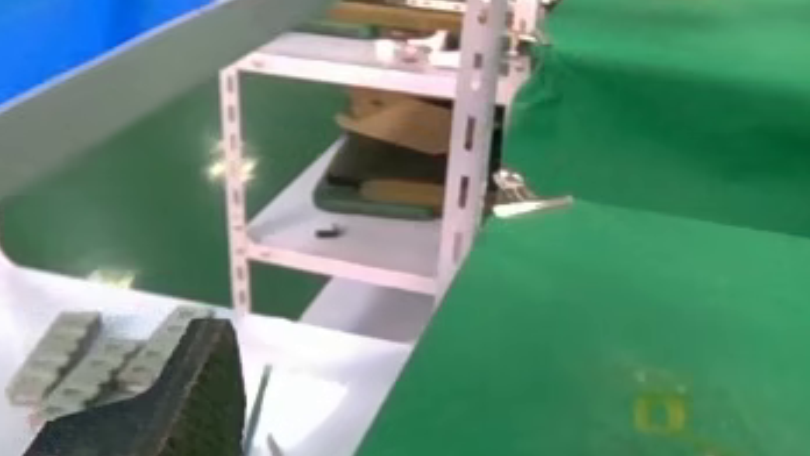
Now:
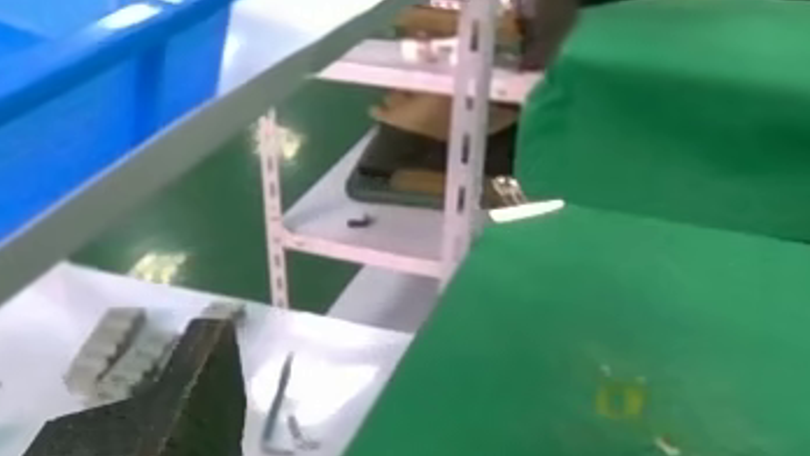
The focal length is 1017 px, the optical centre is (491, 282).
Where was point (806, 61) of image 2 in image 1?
[807, 62]
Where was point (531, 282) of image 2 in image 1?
[547, 281]
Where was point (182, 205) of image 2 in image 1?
[132, 213]
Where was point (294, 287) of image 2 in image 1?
[257, 302]
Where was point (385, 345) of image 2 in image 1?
[375, 356]
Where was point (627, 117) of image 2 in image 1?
[621, 118]
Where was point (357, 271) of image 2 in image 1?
[324, 285]
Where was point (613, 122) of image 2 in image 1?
[606, 123]
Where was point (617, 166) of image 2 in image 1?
[610, 170]
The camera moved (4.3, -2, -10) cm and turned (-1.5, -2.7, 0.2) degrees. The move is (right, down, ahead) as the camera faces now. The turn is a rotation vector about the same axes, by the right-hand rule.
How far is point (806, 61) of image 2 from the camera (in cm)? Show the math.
In image 1: (807, 62)
Lens distortion: small
With the camera's turn undone = (807, 62) rotated by (1.5, 2.7, -0.2) degrees = (862, 29)
Disparity in x = 862 − 806 = 56 px
Pixels from centre = 862 − 491 = 371 px
Depth = (focal length × move right − pixels from centre × move ahead) / disparity = (1017 × 4.3 − 371 × (-10)) / 56 = (4373.1 − (-3710)) / 56 = 8083.1 / 56 = 144.3 cm
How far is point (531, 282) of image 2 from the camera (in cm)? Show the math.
In image 1: (547, 281)
Lens distortion: small
With the camera's turn undone = (547, 281) rotated by (1.5, 2.7, -0.2) degrees = (595, 254)
Disparity in x = 595 − 531 = 64 px
Pixels from centre = 595 − 491 = 104 px
Depth = (focal length × move right − pixels from centre × move ahead) / disparity = (1017 × 4.3 − 104 × (-10)) / 64 = (4373.1 − (-1040)) / 64 = 5413.1 / 64 = 84.6 cm
